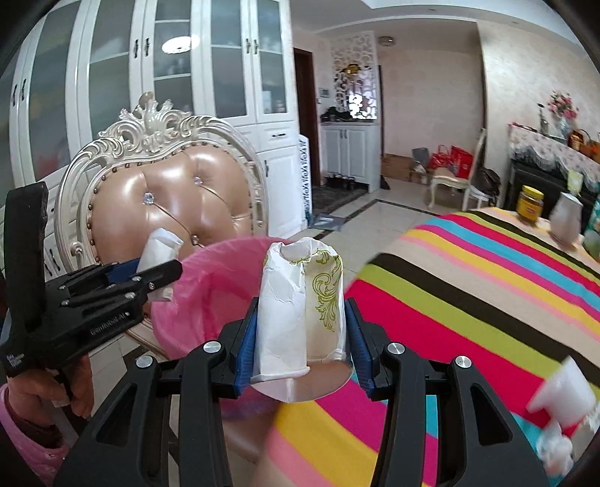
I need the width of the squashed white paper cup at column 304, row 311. Around 1.6 inches across.
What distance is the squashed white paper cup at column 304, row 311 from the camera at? It's about 4.1 inches away.
